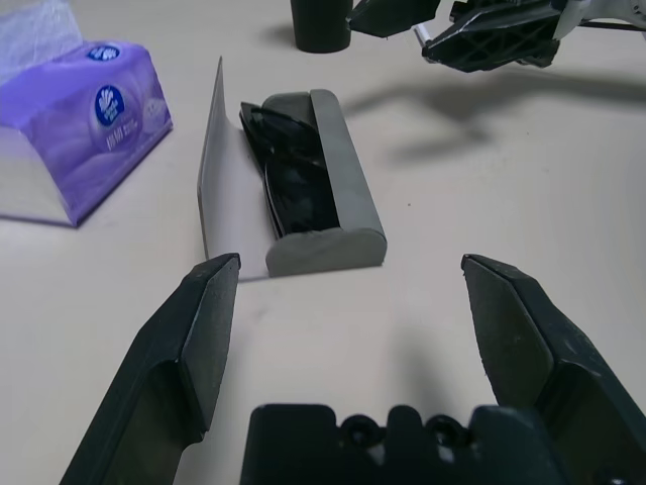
Prompt: What is the distance between the camera and the spot at pixel (x=182, y=449), in centimeters?
Response: 8.4

Prompt: Distance of the spot at pixel (x=176, y=206) from the lens, in centimeters?
Response: 24.0

Prompt: Range to the spot at pixel (x=630, y=114), in centimeters?
Response: 29.7

Prompt: From the camera's point of view, is the spot at pixel (x=531, y=227) or the spot at pixel (x=145, y=118) farther away?
Response: spot at pixel (x=145, y=118)

